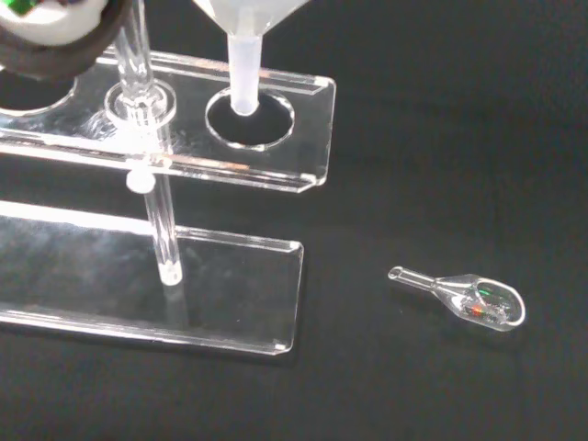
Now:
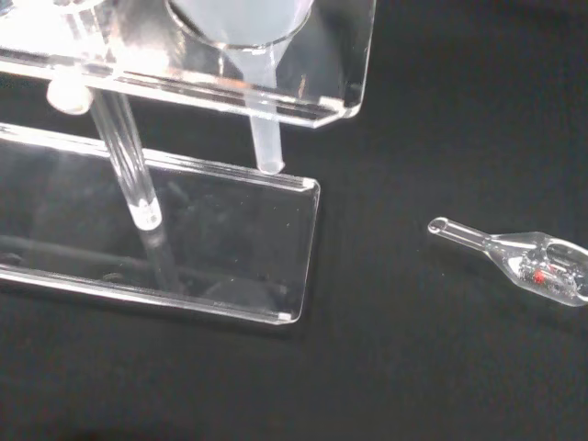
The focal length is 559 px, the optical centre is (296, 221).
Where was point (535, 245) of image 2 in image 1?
[469, 284]
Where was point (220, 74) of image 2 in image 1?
[234, 162]
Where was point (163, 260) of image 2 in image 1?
[183, 309]
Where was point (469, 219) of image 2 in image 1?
[420, 268]
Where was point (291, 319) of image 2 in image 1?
[285, 348]
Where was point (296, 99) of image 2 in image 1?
[285, 175]
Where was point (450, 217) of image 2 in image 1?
[404, 266]
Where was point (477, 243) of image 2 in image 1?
[426, 285]
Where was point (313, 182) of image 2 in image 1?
[298, 244]
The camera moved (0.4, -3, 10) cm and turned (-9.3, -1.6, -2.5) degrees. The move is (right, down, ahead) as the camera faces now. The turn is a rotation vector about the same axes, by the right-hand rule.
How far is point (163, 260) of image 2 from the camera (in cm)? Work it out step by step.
Same point in image 1: (183, 309)
Lens distortion: small
With the camera's turn undone = (183, 309) rotated by (9.3, 1.6, 2.5) degrees = (199, 213)
Shift in y = 213 - 260 = -47 px
Pixels from centre = 213 - 221 = -8 px
Depth = (focal length * move down - pixels from centre * move ahead) / shift = (559 * (-3) - (-8) * 10) / (-47) = (-1677 - (-80)) / (-47) = -1597 / (-47) = 34.0 cm
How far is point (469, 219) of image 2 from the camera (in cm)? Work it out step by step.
Same point in image 1: (420, 268)
Lens distortion: small
With the camera's turn undone = (420, 268) rotated by (9.3, 1.6, 2.5) degrees = (436, 183)
Shift in y = 183 - 219 = -36 px
Pixels from centre = 183 - 221 = -38 px
Depth = (focal length * move down - pixels from centre * move ahead) / shift = (559 * (-3) - (-38) * 10) / (-36) = (-1677 - (-380)) / (-36) = -1297 / (-36) = 36.0 cm
